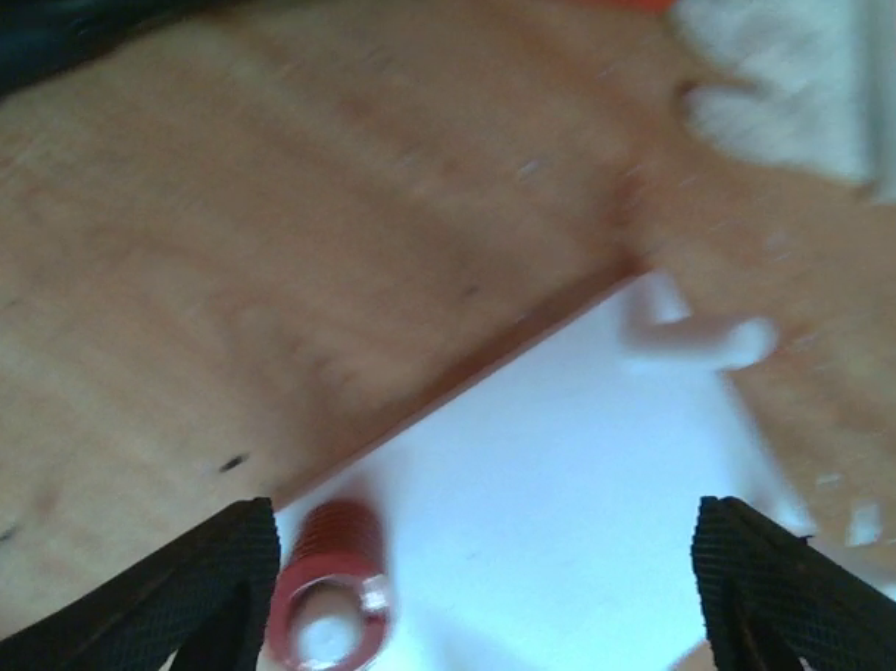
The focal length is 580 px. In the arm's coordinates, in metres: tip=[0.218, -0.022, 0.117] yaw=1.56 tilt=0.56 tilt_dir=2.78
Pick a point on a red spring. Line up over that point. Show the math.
Red spring: at (327, 598)
Spot straight below the gripper: (426, 449)
Offset right in the picture ≈ -0.028 m
Offset up in the picture ≈ -0.026 m
Picture right, in the arm's axes = (cos(yaw), sin(yaw)) = (cos(1.56), sin(1.56)) = (0.011, 1.000)
Picture up, in the arm's axes = (-sin(yaw), cos(yaw)) = (-1.000, 0.011)
Move = offset right * picture right + offset up * picture up = -0.028 * (0.011, 1.000) + (-0.026) * (-1.000, 0.011) = (0.026, -0.028) m
New position = tip + move = (0.218, -0.022) + (0.026, -0.028) = (0.244, -0.050) m
Length of the move = sqrt(0.026^2 + (-0.028)^2) = 0.038 m
Lined up already (within 0.02 m)? 0.038 >= 0.02, so no
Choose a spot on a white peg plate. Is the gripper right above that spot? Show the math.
White peg plate: at (589, 524)
Spot straight below the gripper: (426, 449)
Offset right in the picture ≈ 0.057 m
Offset up in the picture ≈ -0.027 m
Picture right, in the arm's axes = (cos(yaw), sin(yaw)) = (cos(1.56), sin(1.56)) = (0.011, 1.000)
Picture up, in the arm's axes = (-sin(yaw), cos(yaw)) = (-1.000, 0.011)
Move = offset right * picture right + offset up * picture up = 0.057 * (0.011, 1.000) + (-0.027) * (-1.000, 0.011) = (0.028, 0.057) m
New position = tip + move = (0.218, -0.022) + (0.028, 0.057) = (0.246, 0.035) m
Length of the move = sqrt(0.028^2 + 0.057^2) = 0.064 m
Lined up (within 0.02 m)? 0.064 >= 0.02, so no
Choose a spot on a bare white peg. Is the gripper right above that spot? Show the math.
Bare white peg: at (693, 342)
Spot straight below the gripper: (426, 449)
Offset right in the picture ≈ 0.069 m
Offset up in the picture ≈ 0.034 m
Picture right, in the arm's axes = (cos(yaw), sin(yaw)) = (cos(1.56), sin(1.56)) = (0.011, 1.000)
Picture up, in the arm's axes = (-sin(yaw), cos(yaw)) = (-1.000, 0.011)
Move = offset right * picture right + offset up * picture up = 0.069 * (0.011, 1.000) + 0.034 * (-1.000, 0.011) = (-0.033, 0.069) m
New position = tip + move = (0.218, -0.022) + (-0.033, 0.069) = (0.185, 0.047) m
Length of the move = sqrt((-0.033)^2 + 0.069^2) = 0.076 m
Lined up (within 0.02 m)? 0.076 >= 0.02, so no
